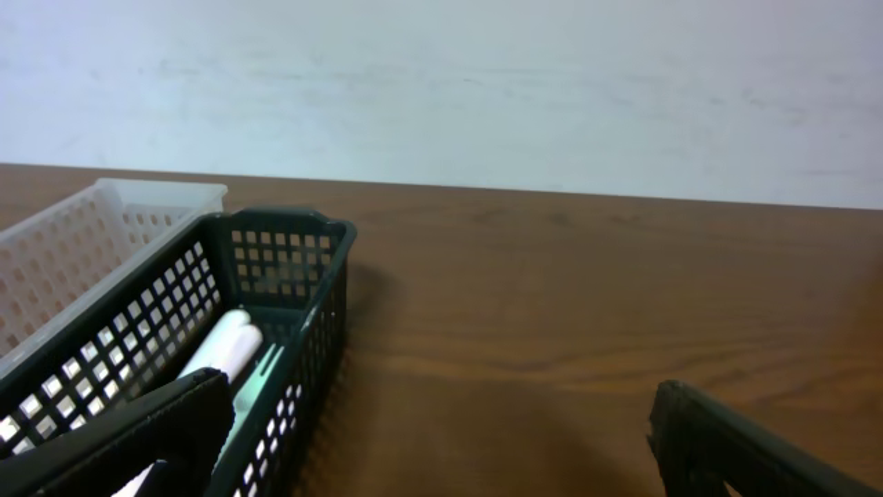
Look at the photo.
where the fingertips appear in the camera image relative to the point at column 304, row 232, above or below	below
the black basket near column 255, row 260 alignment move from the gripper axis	left: 0.152 m, then down: 0.092 m
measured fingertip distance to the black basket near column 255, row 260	0.313 m
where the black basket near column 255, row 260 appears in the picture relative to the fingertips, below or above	above
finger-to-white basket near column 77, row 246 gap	0.391 m
